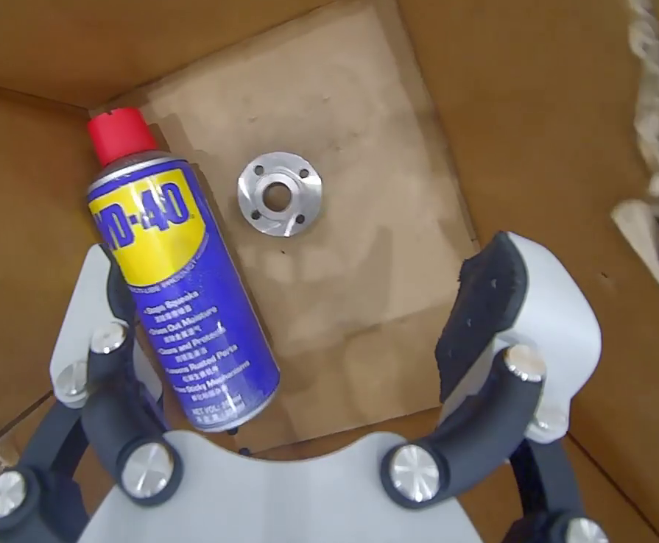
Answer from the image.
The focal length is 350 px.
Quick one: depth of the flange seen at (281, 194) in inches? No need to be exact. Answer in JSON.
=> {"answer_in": 9}
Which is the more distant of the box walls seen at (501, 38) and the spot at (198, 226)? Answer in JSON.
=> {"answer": "spot at (198, 226)"}
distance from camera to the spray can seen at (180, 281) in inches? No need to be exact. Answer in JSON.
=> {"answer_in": 7}
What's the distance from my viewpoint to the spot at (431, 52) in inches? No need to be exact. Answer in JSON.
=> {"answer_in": 7}
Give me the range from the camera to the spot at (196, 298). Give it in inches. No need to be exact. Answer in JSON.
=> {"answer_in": 8}
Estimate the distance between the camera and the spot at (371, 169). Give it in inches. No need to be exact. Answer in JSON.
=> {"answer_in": 9}
